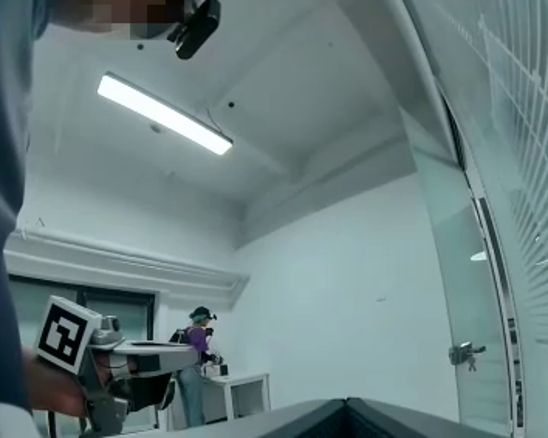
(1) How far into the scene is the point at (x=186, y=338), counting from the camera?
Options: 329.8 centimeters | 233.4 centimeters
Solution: 233.4 centimeters
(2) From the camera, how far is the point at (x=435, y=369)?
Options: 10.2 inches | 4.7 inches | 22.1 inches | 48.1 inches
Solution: 48.1 inches
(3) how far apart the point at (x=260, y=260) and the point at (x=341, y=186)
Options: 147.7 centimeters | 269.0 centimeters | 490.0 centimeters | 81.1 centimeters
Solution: 147.7 centimeters
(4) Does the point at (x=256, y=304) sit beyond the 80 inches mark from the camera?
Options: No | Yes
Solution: Yes
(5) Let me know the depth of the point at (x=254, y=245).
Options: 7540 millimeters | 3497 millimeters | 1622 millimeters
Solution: 3497 millimeters
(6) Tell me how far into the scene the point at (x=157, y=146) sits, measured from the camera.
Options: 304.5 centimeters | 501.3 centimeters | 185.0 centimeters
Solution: 304.5 centimeters
